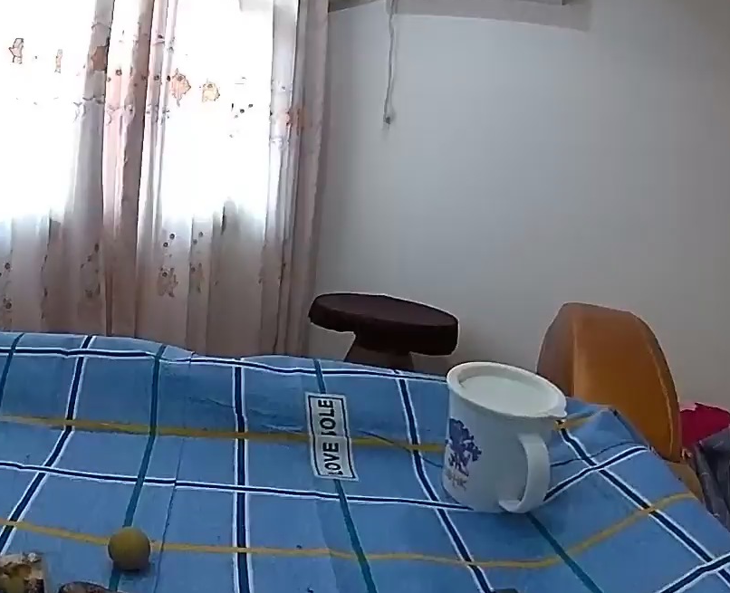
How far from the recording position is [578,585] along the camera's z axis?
1.047ft

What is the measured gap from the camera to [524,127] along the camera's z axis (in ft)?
7.877

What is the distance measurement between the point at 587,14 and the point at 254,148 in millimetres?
1683

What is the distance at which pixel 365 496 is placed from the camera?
1.335 feet

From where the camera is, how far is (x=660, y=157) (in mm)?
2197

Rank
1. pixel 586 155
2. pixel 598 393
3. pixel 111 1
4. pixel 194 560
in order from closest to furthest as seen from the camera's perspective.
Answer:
1. pixel 194 560
2. pixel 598 393
3. pixel 111 1
4. pixel 586 155

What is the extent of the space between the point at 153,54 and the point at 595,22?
1.921m

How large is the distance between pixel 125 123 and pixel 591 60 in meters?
1.984

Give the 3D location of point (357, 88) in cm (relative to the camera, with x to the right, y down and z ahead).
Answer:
(0.6, -103.8, 263.6)

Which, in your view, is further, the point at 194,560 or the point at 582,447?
the point at 582,447

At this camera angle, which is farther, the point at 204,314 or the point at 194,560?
the point at 204,314

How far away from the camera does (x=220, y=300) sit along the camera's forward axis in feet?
7.136

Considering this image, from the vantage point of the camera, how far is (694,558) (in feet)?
0.966

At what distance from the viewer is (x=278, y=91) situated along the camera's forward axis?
7.415ft

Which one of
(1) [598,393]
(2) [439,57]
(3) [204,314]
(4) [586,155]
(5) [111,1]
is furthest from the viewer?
(2) [439,57]

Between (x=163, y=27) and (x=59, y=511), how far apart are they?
167.0cm

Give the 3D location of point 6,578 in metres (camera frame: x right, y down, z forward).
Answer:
(-0.171, 0.132, 0.201)

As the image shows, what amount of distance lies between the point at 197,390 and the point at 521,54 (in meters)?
2.434

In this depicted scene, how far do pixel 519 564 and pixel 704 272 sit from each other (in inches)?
92.11

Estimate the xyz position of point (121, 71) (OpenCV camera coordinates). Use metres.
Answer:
(-0.652, -0.698, 1.430)

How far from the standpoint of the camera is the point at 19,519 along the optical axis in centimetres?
28.6

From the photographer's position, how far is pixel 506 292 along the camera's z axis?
8.170ft

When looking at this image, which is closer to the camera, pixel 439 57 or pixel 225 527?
pixel 225 527
